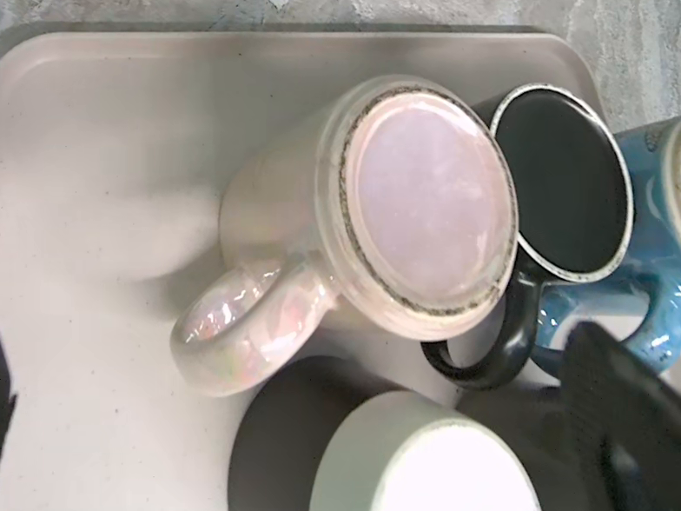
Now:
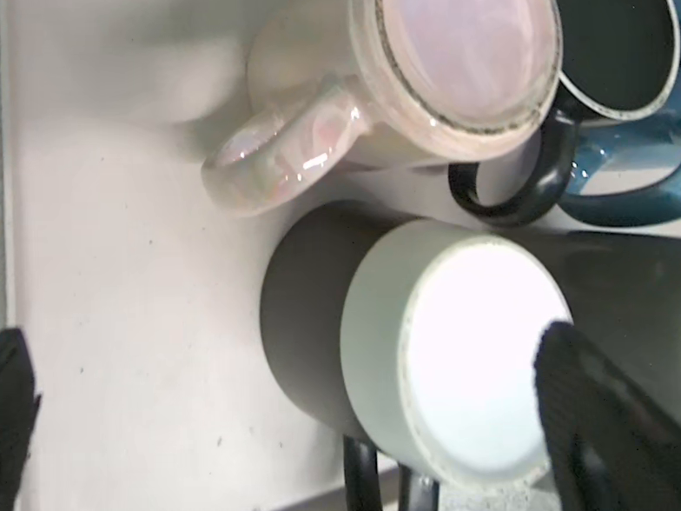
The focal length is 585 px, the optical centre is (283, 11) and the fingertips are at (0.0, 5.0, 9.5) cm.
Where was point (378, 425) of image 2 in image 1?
out of view
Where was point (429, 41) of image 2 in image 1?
[391, 221]
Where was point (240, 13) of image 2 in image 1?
[214, 162]
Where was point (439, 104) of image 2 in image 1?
[401, 287]
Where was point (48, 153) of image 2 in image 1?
[15, 318]
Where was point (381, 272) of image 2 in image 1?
[349, 456]
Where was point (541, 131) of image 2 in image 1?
[504, 297]
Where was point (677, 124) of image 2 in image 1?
[636, 278]
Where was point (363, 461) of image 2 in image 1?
out of view
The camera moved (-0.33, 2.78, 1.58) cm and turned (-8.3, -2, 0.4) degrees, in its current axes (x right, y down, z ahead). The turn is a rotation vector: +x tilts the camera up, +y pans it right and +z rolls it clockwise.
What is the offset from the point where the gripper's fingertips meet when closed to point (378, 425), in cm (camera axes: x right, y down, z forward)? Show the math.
Match in image 1: out of view, so can't triangulate
Estimated depth ~ 18.2 cm
Right of the camera ~ 3.0 cm
Down from the camera ~ 12.0 cm
Offset = (right, down, depth) - fingertips = (3.0, 12.0, 18.2) - (0.0, 5.0, 9.5) = (3.0, 7.0, 8.7) cm
Between the fingers? no
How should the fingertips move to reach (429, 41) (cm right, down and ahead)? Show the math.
Match in image 1: (391, 221)
Lens distortion: small, but non-square pixels can throw off triangulation
Estimated depth ~ 19.2 cm
Right of the camera = (x - centre x) * depth / focal length = (429 - 283) * 19.2 / 585 = 4.8 cm
Down from the camera = (y - centre y) * depth / focal length = (41 - 11) * 19.2 / 585 = 1.0 cm
Offset = (right, down, depth) - fingertips = (4.8, 1.0, 19.2) - (0.0, 5.0, 9.5) = (4.8, -4.0, 9.7) cm
Between the fingers? no
